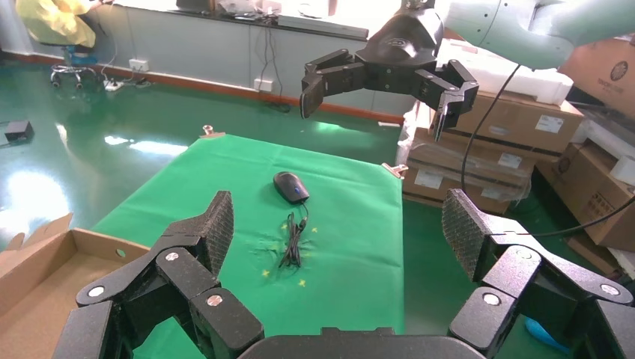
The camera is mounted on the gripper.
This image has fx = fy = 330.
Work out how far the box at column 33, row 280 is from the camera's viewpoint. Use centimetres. 47.9
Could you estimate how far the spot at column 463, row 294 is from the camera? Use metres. 1.452
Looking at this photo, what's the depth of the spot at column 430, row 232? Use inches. 69.4
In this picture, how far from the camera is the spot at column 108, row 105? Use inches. 107.1
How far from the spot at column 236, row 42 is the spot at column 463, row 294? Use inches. 98.9
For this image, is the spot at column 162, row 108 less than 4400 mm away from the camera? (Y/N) Y
